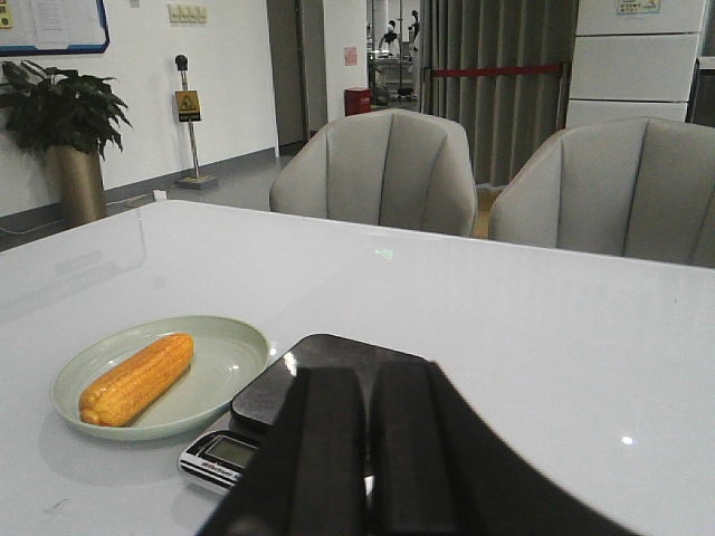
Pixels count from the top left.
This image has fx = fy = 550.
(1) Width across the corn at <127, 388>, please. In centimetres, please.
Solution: I'd put it at 4.4 cm.
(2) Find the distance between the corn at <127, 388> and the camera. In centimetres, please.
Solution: 47.3 cm or so.
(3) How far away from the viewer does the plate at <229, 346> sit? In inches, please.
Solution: That's 23.3 in.
